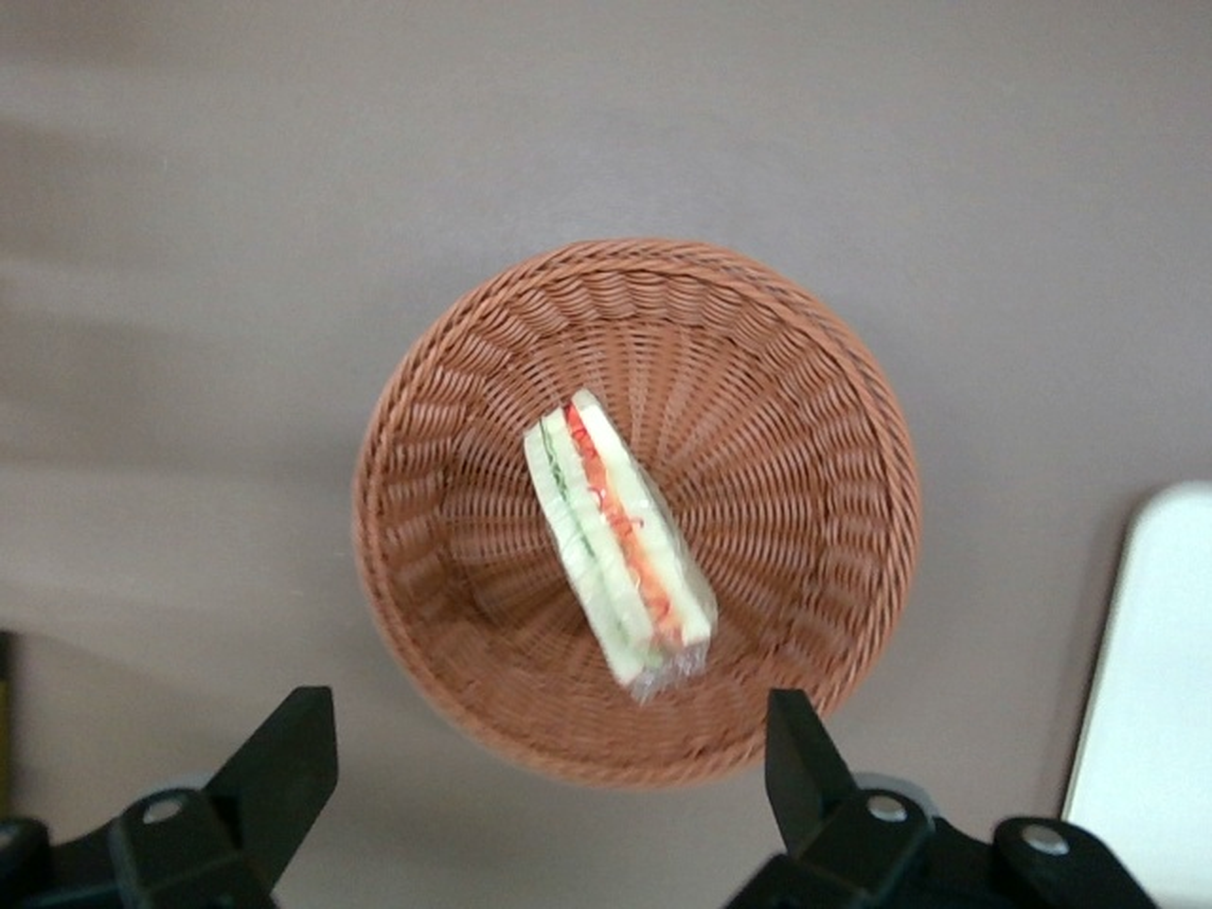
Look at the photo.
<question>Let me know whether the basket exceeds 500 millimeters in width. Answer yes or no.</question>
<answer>No</answer>
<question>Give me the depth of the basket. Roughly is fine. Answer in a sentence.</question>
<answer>The basket lies at roughly 410 millimeters from the camera.</answer>
